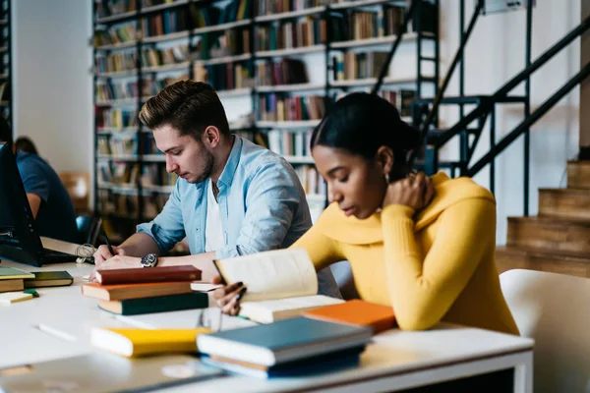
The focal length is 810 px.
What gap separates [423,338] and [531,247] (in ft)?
10.8

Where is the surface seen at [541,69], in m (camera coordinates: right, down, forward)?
(1.53, -0.79, 5.07)

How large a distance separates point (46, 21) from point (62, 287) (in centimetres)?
718

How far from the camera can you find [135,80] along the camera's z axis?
339 inches

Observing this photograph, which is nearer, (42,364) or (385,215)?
(42,364)

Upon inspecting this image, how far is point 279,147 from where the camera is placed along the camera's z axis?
21.7 feet

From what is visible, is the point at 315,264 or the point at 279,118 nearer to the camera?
the point at 315,264

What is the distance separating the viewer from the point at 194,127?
237cm

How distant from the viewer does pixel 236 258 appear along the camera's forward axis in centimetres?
160

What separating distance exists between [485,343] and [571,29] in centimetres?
401

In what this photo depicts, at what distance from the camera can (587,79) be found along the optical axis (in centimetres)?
495

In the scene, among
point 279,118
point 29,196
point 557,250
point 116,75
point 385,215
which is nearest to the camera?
point 385,215

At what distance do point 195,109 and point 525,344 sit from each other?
133cm

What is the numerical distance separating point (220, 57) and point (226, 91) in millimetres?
301

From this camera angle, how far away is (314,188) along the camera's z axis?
6.27 meters

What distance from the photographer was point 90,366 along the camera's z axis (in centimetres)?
122

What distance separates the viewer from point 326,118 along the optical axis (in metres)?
1.59

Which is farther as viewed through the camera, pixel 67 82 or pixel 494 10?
pixel 67 82

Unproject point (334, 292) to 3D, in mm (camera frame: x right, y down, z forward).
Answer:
(104, 251, 2133)

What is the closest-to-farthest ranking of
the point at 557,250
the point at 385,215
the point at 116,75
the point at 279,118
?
1. the point at 385,215
2. the point at 557,250
3. the point at 279,118
4. the point at 116,75

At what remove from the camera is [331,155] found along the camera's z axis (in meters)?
1.56

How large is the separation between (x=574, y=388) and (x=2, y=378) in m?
1.11

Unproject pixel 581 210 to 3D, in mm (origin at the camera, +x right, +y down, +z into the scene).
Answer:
(1546, 77, 4391)
